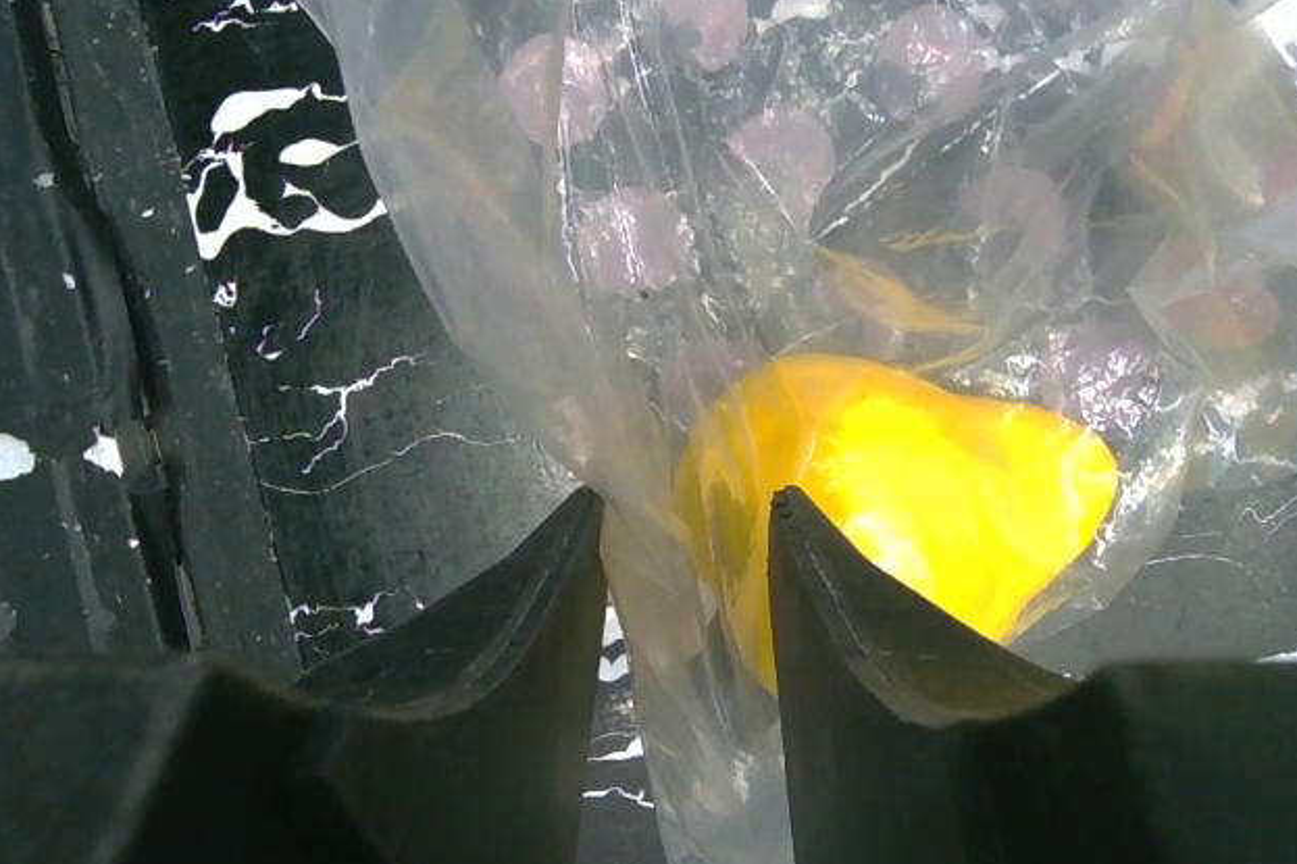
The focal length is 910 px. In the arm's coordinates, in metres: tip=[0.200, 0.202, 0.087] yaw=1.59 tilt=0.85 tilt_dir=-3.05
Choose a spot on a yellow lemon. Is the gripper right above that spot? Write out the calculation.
Yellow lemon: at (917, 484)
Going straight down, the gripper lands at: (709, 457)
Offset right in the picture ≈ 0.042 m
Offset up in the picture ≈ 0.001 m
Picture right, in the arm's axes = (cos(yaw), sin(yaw)) = (cos(1.59), sin(1.59)) = (-0.019, 1.000)
Picture up, in the arm's axes = (-sin(yaw), cos(yaw)) = (-1.000, -0.019)
Move = offset right × picture right + offset up × picture up = 0.042 × (-0.019, 1.000) + 0.001 × (-1.000, -0.019) = (-0.002, 0.042) m
New position = tip + move = (0.200, 0.202) + (-0.002, 0.042) = (0.198, 0.244) m
Distance to move = √((-0.002)² + 0.042²) = 0.042 m
Lined up (within 0.02 m)? 0.042 ≥ 0.02, so no
